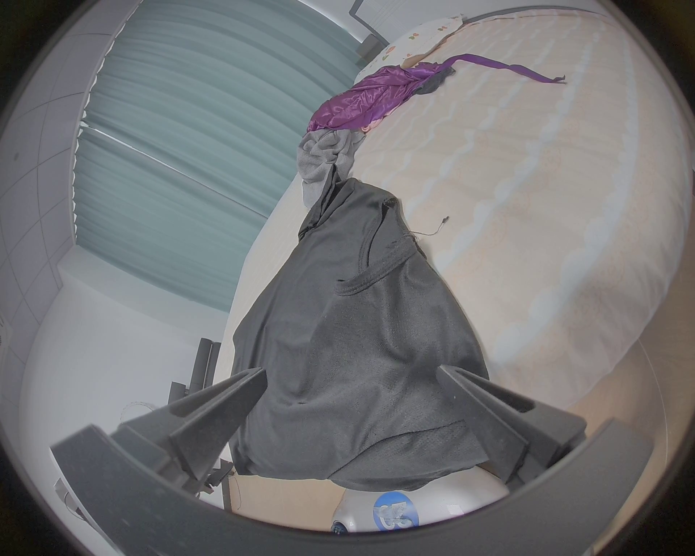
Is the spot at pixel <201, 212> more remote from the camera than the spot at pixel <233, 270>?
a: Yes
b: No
b: No
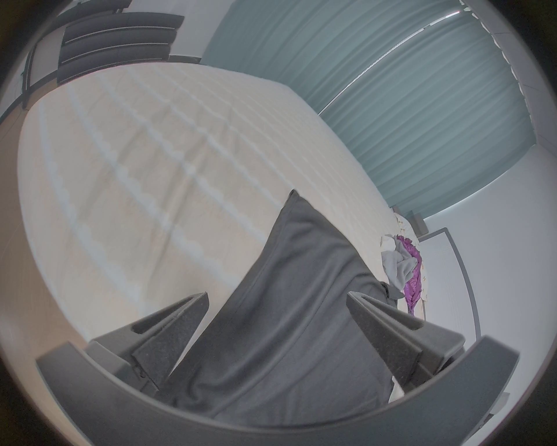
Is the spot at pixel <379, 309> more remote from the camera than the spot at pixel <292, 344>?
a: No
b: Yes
a: No
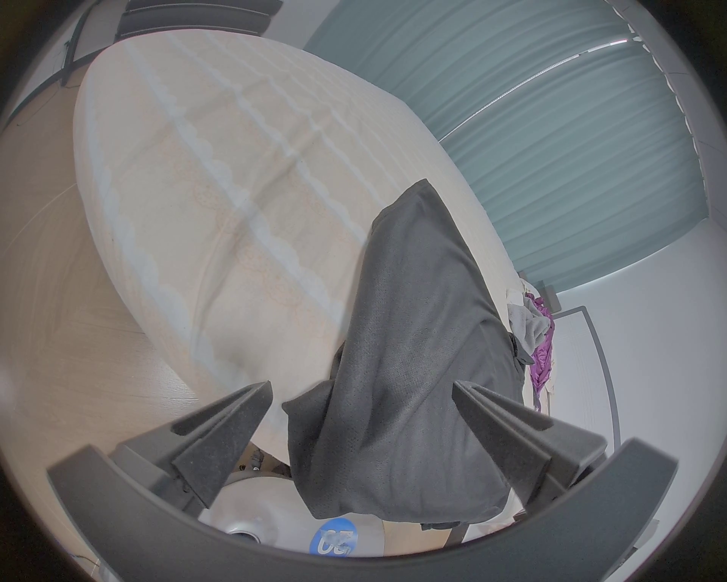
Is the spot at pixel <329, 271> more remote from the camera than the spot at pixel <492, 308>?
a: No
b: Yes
a: No
